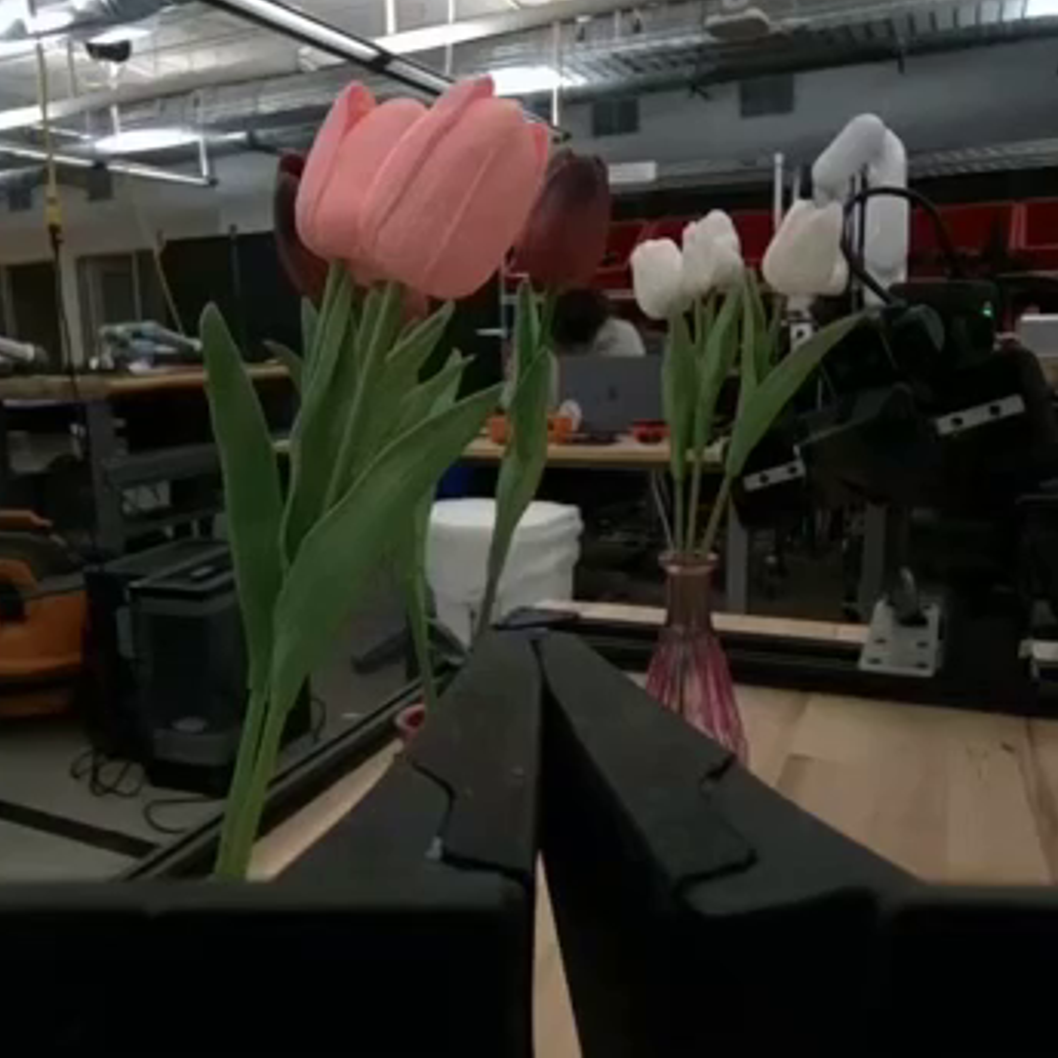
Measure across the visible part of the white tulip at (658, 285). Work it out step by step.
Real span ≈ 4.4 cm
Edge pixels: (653, 240), (663, 316)
Span in pixels = √((663 - 653)² + (316 - 240)²) = 77 px
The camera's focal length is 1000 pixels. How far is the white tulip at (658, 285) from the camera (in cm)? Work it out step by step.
Depth = focal length × real span / span in pixels = 1000 × 4.4 / 77 = 57.1 cm
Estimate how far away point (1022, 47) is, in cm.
459.9
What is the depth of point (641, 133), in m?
5.137
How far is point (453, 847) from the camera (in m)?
0.061
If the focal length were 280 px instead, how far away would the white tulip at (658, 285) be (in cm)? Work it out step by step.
Depth = focal length × real span / span in pixels = 280 × 4.4 / 77 = 16.0 cm
